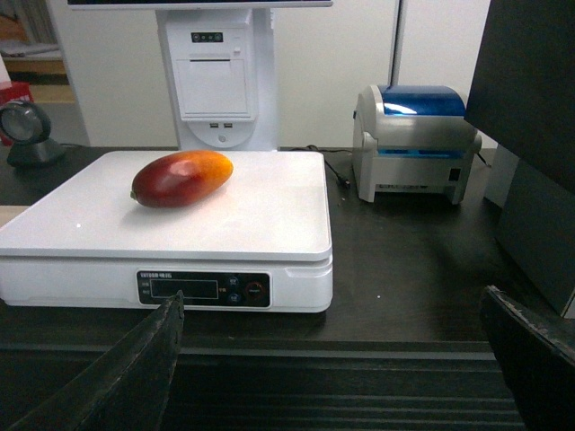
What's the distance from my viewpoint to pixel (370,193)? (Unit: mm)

approximately 602 mm

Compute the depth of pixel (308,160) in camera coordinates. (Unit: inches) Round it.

approximately 22 in

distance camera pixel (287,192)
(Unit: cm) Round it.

approximately 45 cm

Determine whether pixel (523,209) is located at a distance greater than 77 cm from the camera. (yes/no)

no

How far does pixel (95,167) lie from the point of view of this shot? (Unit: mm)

approximately 532 mm

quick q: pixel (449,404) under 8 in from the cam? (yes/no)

no

